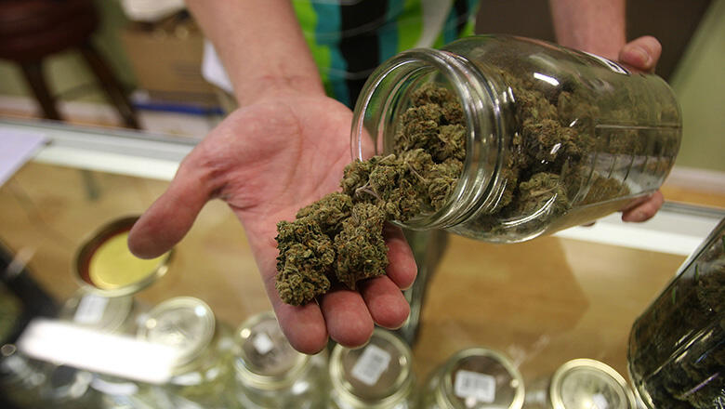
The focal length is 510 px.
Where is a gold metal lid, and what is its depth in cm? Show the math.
Pixel: (115, 262)
Edge pixels: (74, 257), (167, 269)
Size in pixels = sqrt((167 - 74)^2 + (269 - 257)^2) = 94 px
True size ≈ 8.9 cm
Distance from the camera = focal length * true size / size in pixels = 510 * 8.9 / 94 = 48.3 cm
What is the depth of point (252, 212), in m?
0.383
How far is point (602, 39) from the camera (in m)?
0.471
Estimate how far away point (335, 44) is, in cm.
52.1
